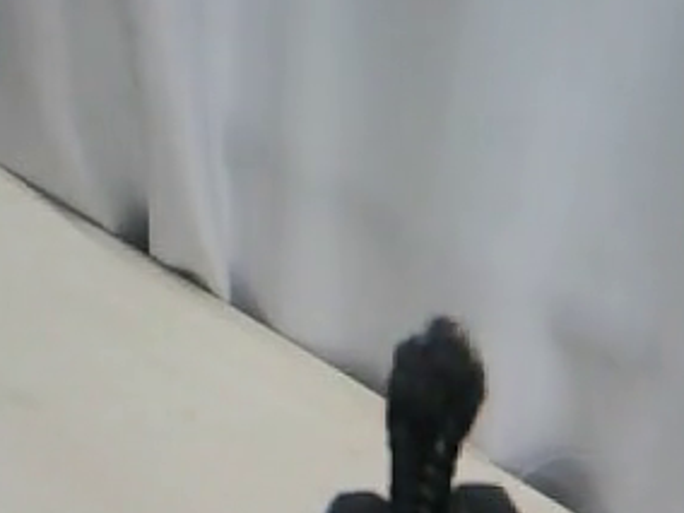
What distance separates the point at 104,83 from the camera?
0.646 m

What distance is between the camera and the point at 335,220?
600 mm

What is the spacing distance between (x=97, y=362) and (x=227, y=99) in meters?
0.168

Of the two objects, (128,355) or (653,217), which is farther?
(128,355)

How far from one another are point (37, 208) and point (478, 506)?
2.206 ft

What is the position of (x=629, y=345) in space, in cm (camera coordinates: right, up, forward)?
(12.7, -3.9, 51.9)

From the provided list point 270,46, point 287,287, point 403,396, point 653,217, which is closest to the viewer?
point 403,396

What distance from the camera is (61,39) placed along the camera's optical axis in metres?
0.650

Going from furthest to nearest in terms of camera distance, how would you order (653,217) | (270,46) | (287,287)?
(287,287), (270,46), (653,217)

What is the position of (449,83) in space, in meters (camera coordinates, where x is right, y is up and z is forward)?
(0.045, 0.073, 0.501)

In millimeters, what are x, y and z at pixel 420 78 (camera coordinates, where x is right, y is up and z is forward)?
(33, 76, 509)

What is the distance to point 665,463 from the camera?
546 millimetres

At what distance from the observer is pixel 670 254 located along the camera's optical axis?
0.477 meters

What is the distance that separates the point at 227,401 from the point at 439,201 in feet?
0.587

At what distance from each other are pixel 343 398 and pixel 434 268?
114 mm

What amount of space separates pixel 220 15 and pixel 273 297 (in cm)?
17.5

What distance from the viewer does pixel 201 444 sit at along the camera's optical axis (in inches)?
24.45

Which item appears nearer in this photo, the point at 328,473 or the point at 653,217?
the point at 653,217

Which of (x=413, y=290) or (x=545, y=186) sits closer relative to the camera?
(x=545, y=186)

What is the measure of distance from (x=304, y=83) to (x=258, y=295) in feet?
0.544

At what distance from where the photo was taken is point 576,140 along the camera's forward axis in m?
0.475

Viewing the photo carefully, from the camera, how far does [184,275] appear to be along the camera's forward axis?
2.334ft

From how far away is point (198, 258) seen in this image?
68.7 cm
